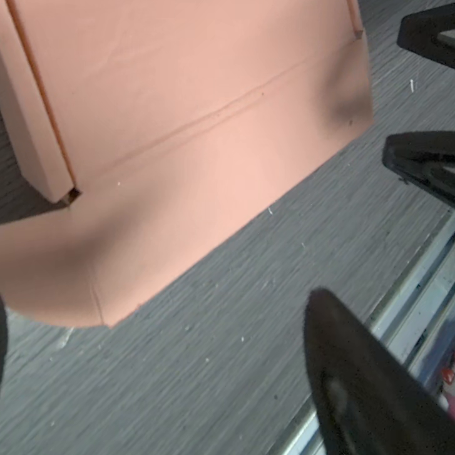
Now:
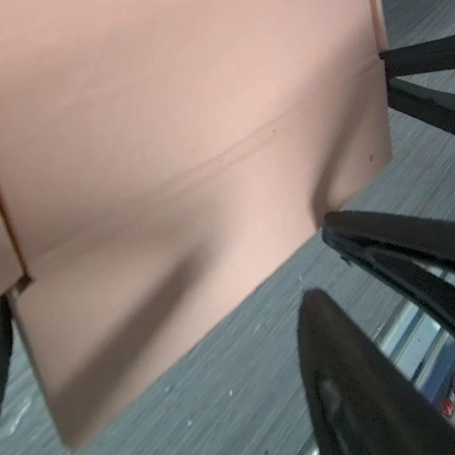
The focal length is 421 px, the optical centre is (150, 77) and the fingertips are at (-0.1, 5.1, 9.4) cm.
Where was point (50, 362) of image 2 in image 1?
[94, 254]
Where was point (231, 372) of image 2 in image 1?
[242, 320]
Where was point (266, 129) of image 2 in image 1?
[255, 92]
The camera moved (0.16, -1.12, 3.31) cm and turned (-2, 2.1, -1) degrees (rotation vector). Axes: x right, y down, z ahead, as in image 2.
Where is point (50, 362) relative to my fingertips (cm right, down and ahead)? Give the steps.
Match in image 1: (94, 254)
Lens distortion: small
With the camera's turn undone = (94, 254) rotated by (2, -2.1, 1) degrees = (76, 237)
Parallax in y = 237 − 362 = -125 px
Pixels from centre = 237 − 77 = 160 px
Depth = (focal length × move down − pixels from centre × move ahead) ÷ parallax = (421 × (-1.12) − 160 × 3.31) ÷ (-125) = (-471.52 − 529.6) ÷ (-125) = -1001.12 ÷ (-125) = 8.0 cm
Right of the camera ≈ -1.9 cm
Down from the camera ≈ 5.1 cm
Offset = (right, down, depth) − fingertips = (-1.9, 5.1, 8.0) − (-0.1, 5.1, 9.4) = (-1.8, 0.0, -1.4) cm
Between the fingers? yes
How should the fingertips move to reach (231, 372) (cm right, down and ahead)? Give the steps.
Match in image 1: (242, 320)
Lens distortion: small
With the camera's turn undone = (242, 320) rotated by (2, -2.1, 1) degrees = (220, 301)
Parallax in y = 301 − 372 = -71 px
Pixels from centre = 301 − 77 = 224 px
Depth = (focal length × move down − pixels from centre × move ahead) ÷ parallax = (421 × (-1.12) − 224 × 3.31) ÷ (-71) = (-471.52 − 741.44) ÷ (-71) = -1212.96 ÷ (-71) = 17.1 cm
Right of the camera ≈ 3.3 cm
Down from the camera ≈ 11.2 cm
Offset = (right, down, depth) − fingertips = (3.3, 11.2, 17.1) − (-0.1, 5.1, 9.4) = (3.4, 6.1, 7.7) cm
Between the fingers? no
